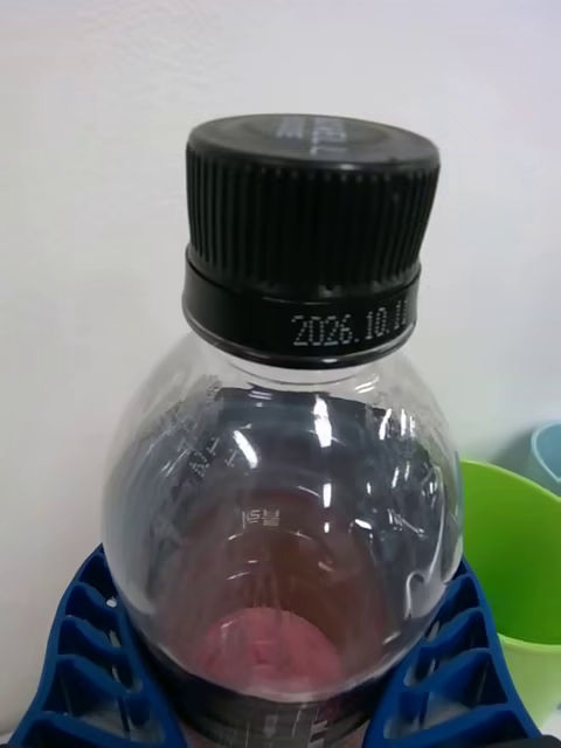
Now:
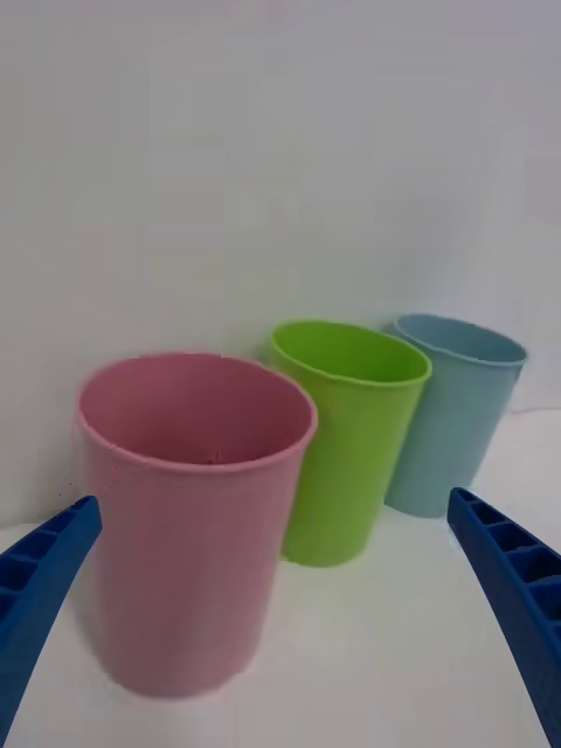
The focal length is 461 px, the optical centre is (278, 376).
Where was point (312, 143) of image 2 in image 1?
[435, 227]
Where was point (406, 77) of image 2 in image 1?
out of view
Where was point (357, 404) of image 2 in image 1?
[512, 668]
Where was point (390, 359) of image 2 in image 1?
[536, 523]
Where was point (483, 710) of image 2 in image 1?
out of view
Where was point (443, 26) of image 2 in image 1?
out of view
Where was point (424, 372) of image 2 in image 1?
out of view
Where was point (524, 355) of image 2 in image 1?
out of view
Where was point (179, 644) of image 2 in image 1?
out of view
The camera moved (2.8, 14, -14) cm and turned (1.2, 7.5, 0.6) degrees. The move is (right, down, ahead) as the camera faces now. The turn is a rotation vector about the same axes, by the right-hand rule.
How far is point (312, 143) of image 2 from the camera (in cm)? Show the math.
Same point in image 1: (435, 227)
Lens distortion: small
Without the rotation = (435, 227) rotated by (-1.2, -7.5, -0.6) degrees = (368, 241)
Shift in y = 241 - 143 = 98 px
Pixels from centre = 241 - 376 = -135 px
Depth = (focal length * move down - pixels from centre * move ahead) / shift = (461 * 14 - (-135) * (-14)) / 98 = (6454 - 1890) / 98 = 4564 / 98 = 46.6 cm
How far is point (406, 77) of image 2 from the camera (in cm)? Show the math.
Same point in image 1: out of view, so can't triangulate
Estimated depth: about 47.3 cm
